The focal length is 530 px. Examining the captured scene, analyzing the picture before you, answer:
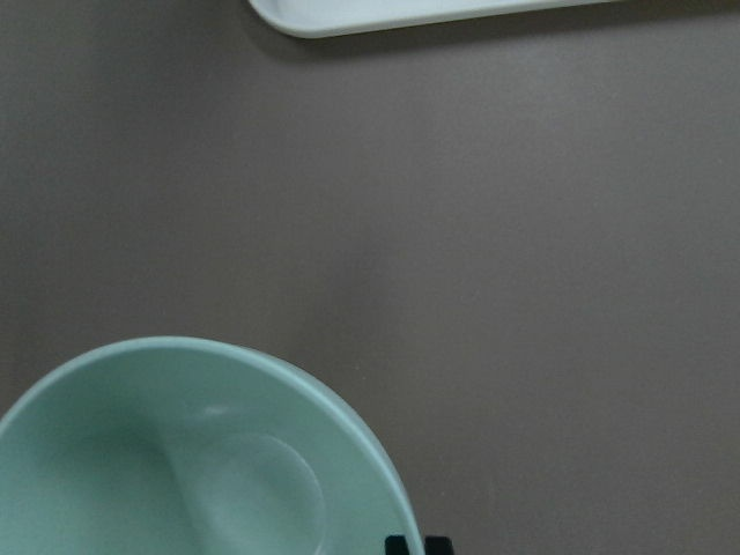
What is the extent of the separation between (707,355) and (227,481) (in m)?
0.213

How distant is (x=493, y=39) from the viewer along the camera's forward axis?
264mm

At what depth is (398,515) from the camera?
0.166 m

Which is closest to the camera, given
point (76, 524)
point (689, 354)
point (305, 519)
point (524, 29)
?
point (76, 524)

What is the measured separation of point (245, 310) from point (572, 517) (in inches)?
6.76

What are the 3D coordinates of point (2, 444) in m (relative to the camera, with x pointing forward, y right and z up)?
(0.164, -0.113, -0.052)

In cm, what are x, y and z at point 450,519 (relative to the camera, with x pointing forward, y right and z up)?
(23.3, 3.4, -10.7)

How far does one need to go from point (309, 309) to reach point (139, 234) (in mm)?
89

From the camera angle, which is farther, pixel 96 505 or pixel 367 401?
pixel 367 401

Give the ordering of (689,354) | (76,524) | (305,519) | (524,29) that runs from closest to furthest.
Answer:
1. (76,524)
2. (305,519)
3. (689,354)
4. (524,29)

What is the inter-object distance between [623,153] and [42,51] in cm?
29.2

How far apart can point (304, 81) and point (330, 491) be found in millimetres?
188

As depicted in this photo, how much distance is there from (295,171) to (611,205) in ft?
0.492

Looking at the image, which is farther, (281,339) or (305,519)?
(281,339)

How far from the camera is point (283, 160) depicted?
25.8 cm

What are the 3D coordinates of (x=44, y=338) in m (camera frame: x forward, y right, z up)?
(0.248, -0.152, -0.029)

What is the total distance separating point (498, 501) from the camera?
0.767 feet

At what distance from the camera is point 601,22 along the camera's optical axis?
0.264 metres

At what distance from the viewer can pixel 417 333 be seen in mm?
245

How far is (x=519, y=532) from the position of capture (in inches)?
9.13

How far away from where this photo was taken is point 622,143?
10.04 inches

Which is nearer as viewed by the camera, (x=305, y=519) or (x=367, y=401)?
(x=305, y=519)

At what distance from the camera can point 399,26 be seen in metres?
0.264
